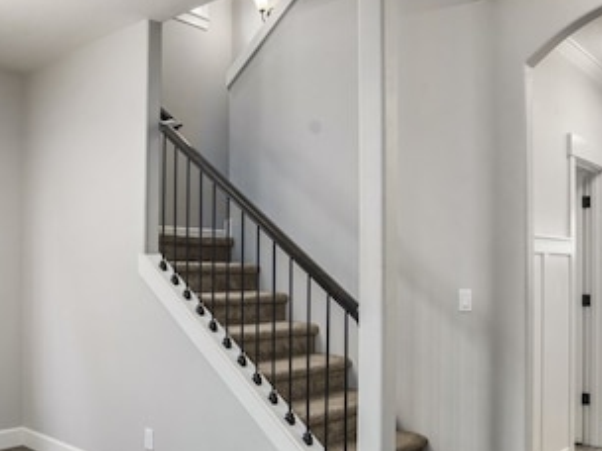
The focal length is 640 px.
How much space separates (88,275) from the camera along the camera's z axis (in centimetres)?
399

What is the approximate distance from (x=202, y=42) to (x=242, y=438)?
3.49m

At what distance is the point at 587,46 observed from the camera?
15.0 ft

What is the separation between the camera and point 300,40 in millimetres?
4275

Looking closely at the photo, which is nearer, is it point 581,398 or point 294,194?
point 294,194

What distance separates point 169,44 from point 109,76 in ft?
4.10

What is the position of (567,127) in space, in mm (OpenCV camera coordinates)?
(1705, -625, 4498)

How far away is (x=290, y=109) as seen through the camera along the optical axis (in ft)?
14.2

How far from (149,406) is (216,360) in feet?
2.20

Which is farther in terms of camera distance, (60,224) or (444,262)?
(60,224)

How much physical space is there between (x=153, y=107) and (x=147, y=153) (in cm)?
27

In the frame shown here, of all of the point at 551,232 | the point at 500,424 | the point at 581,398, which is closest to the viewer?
the point at 500,424

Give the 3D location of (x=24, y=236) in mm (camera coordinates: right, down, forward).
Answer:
(-2073, 80, 4558)

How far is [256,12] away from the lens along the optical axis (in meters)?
5.56

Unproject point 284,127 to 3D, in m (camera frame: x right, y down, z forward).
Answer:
(-0.13, -0.65, 4.35)

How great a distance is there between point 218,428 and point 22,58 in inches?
114

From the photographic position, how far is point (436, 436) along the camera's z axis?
11.7ft

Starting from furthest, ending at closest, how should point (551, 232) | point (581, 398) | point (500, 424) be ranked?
point (581, 398)
point (551, 232)
point (500, 424)

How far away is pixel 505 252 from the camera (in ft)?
11.1

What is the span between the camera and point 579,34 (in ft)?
14.3

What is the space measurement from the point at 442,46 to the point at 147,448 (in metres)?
2.78

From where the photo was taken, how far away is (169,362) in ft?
11.3
